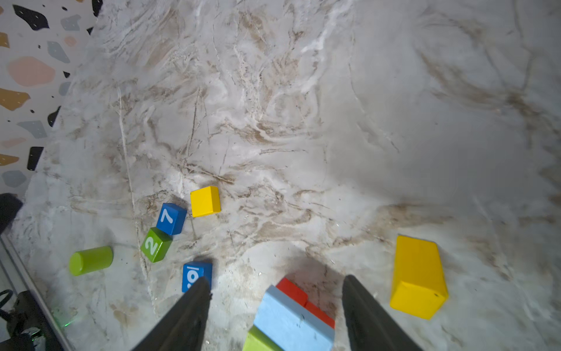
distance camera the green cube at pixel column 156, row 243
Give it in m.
About 0.250 m

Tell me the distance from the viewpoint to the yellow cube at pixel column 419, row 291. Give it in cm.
About 14.3 cm

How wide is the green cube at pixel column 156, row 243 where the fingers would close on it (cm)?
About 3.2 cm

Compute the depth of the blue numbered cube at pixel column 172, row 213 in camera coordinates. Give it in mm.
About 247 mm

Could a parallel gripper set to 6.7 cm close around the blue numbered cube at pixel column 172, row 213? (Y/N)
Y

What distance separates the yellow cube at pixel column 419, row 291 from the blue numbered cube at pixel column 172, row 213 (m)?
About 0.260 m

